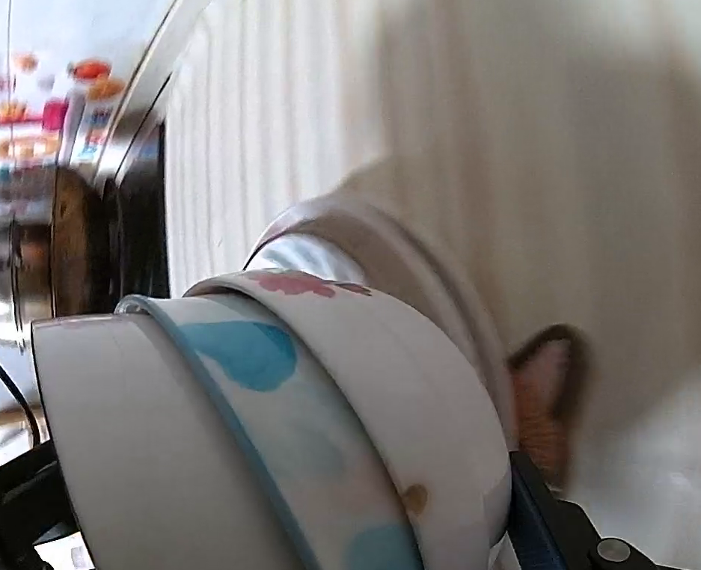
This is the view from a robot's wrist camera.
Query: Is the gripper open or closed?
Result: The gripper is open, with its jaws apart on either side of the dishes.
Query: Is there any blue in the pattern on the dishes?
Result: Yes, one of the dishes has blue patches on it.
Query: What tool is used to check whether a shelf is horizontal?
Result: A spirit level
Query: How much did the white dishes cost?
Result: The photo can't tell.
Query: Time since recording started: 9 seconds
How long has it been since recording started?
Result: 9 seconds
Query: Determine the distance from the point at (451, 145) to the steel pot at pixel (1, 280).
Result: approx. 96.4cm
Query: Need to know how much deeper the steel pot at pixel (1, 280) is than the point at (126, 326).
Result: approx. 69.5cm
